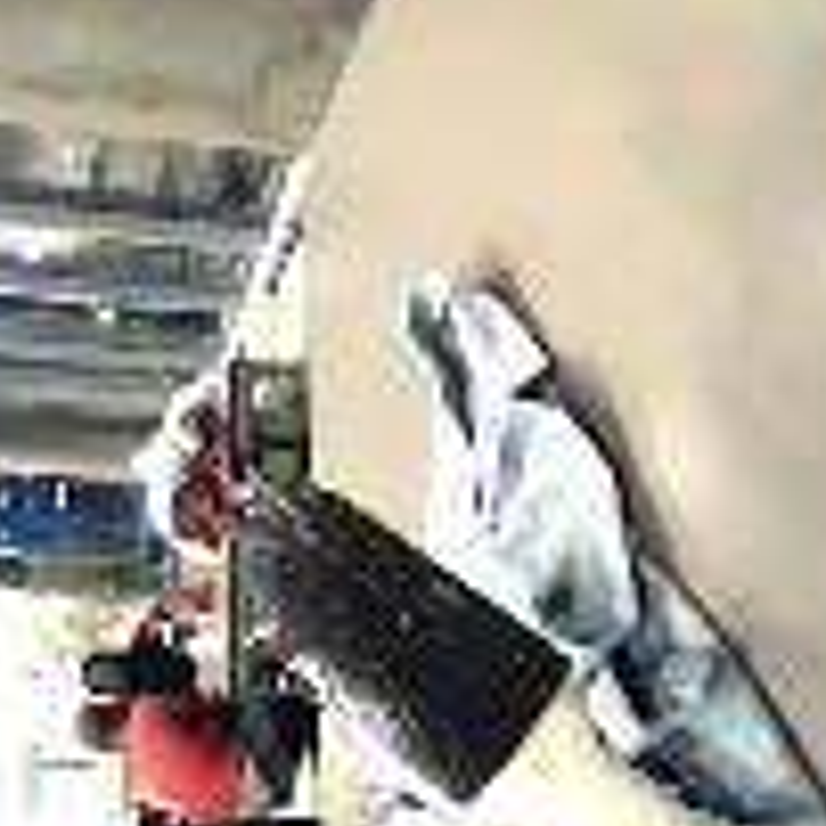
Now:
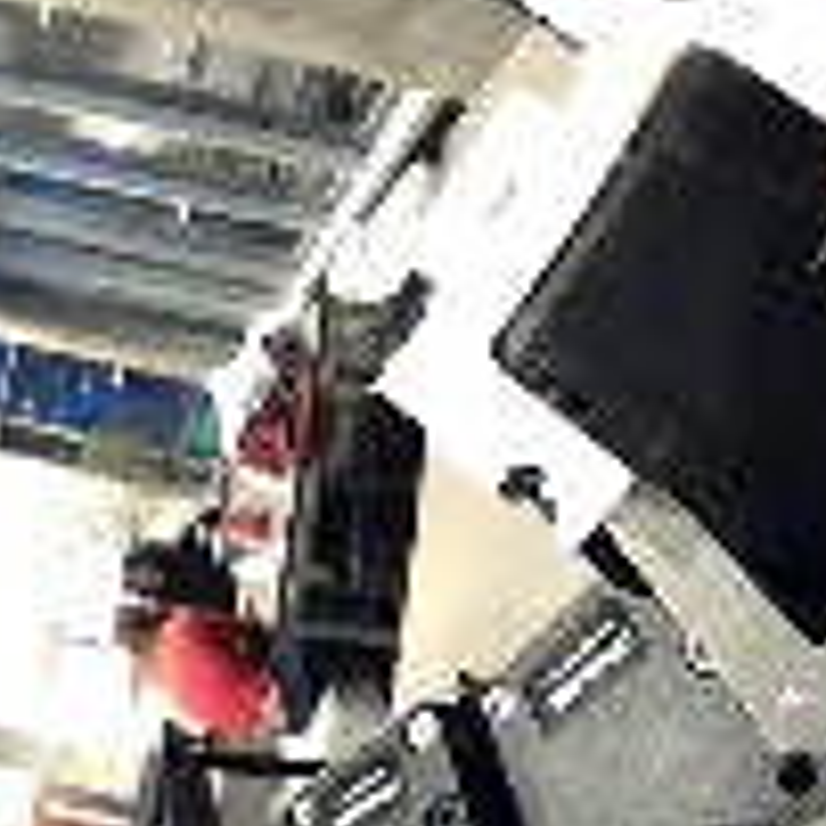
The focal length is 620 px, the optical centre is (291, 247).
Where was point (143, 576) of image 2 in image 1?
[101, 675]
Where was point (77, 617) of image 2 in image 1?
[45, 738]
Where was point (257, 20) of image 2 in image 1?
[132, 109]
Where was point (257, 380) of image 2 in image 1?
[181, 456]
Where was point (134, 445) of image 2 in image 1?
[81, 557]
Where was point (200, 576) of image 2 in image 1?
[160, 671]
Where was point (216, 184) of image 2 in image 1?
[127, 280]
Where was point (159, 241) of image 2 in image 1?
[76, 343]
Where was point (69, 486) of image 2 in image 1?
[21, 608]
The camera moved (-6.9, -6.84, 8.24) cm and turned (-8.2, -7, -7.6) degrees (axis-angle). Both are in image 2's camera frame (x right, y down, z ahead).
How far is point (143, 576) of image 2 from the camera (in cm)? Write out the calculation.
In image 1: (101, 675)
Lens distortion: too large to triangulate
Estimated depth ≈ 280.9 cm
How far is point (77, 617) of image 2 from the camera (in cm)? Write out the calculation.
In image 1: (45, 738)
Lens distortion: too large to triangulate
Estimated depth ≈ 553.3 cm
